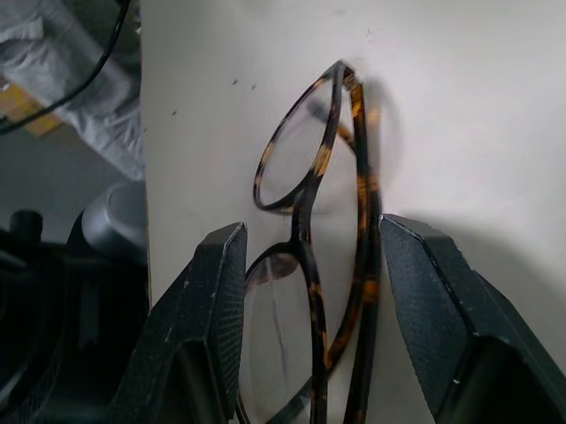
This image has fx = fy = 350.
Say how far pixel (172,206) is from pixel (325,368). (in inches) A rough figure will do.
4 inches.
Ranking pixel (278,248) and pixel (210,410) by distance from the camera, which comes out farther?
Pixel (278,248).
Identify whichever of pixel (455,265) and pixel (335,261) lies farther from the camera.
Pixel (335,261).
